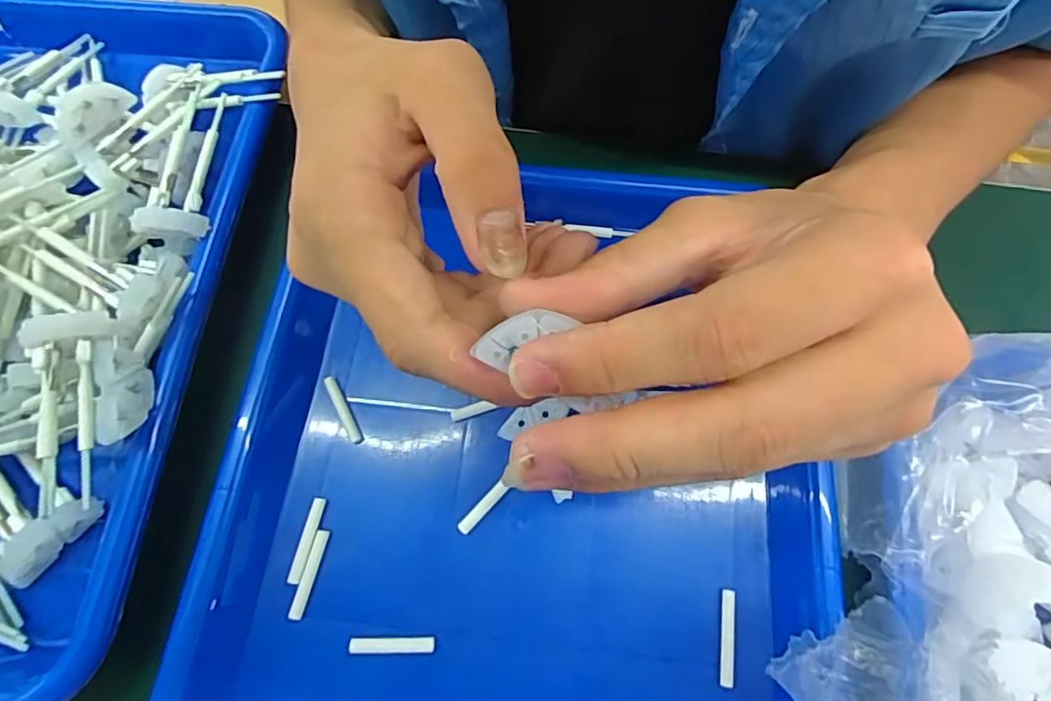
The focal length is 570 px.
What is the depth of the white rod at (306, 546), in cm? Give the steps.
Edges: (321, 498), (291, 585)
True size: about 4.0 cm
Size in pixels = sqrt((321 - 291)^2 + (585 - 498)^2) = 92 px
Depth = focal length * true size / size in pixels = 570 * 4.0 / 92 = 24.8 cm
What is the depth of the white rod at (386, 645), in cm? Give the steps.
Edges: (347, 646), (435, 645)
True size: about 3.5 cm
Size in pixels = sqrt((435 - 347)^2 + (646 - 645)^2) = 88 px
Depth = focal length * true size / size in pixels = 570 * 3.5 / 88 = 22.7 cm
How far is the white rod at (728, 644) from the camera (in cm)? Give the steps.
Edges: (728, 588), (726, 689)
True size: about 4.1 cm
Size in pixels = sqrt((728 - 726)^2 + (689 - 588)^2) = 101 px
Depth = focal length * true size / size in pixels = 570 * 4.1 / 101 = 23.1 cm
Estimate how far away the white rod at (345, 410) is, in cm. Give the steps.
Edges: (327, 376), (358, 444)
True size: about 3.4 cm
Size in pixels = sqrt((358 - 327)^2 + (444 - 376)^2) = 75 px
Depth = focal length * true size / size in pixels = 570 * 3.4 / 75 = 25.8 cm
